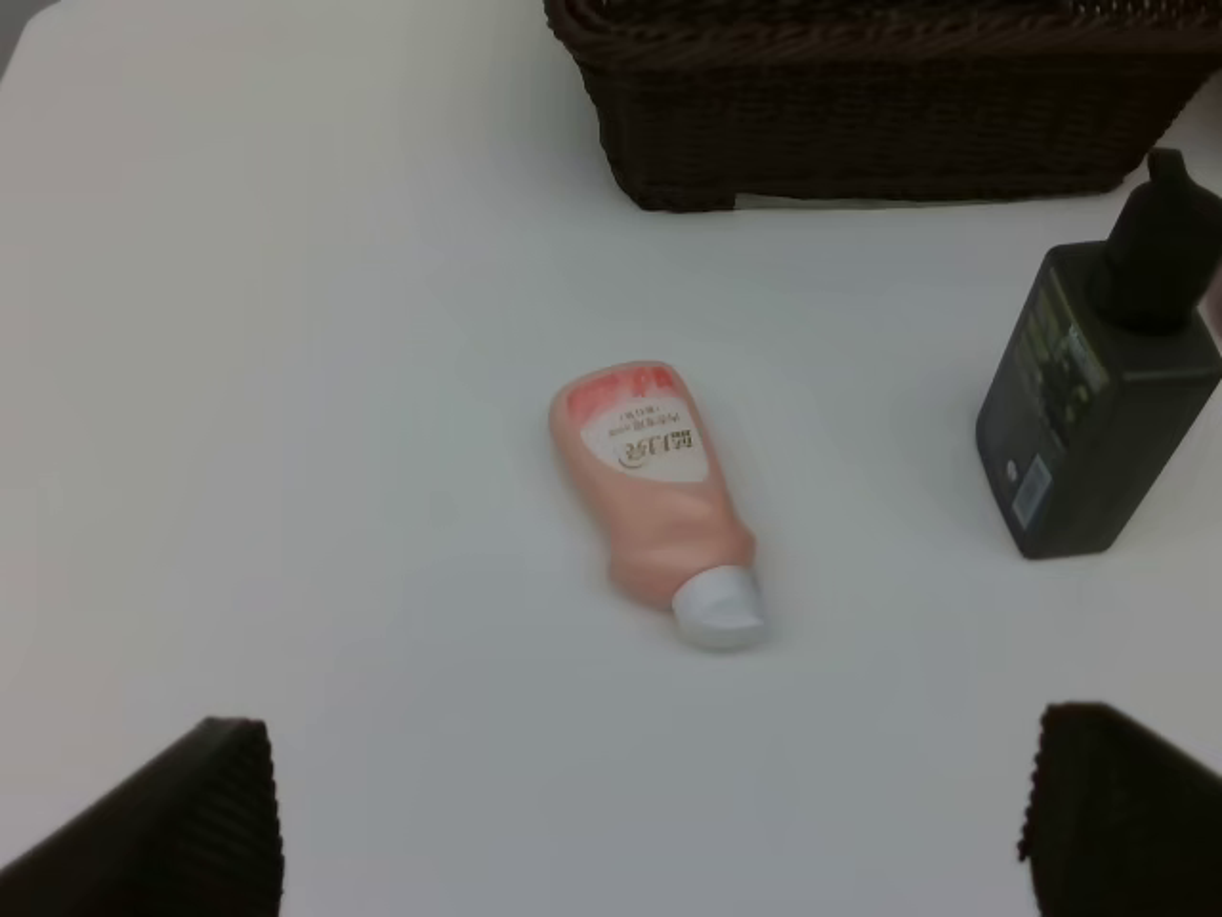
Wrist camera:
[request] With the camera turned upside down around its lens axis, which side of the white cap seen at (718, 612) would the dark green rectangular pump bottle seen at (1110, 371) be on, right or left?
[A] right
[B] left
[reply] [B] left
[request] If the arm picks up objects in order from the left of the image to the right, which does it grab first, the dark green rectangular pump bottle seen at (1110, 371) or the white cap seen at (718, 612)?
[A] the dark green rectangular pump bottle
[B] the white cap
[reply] [B] the white cap
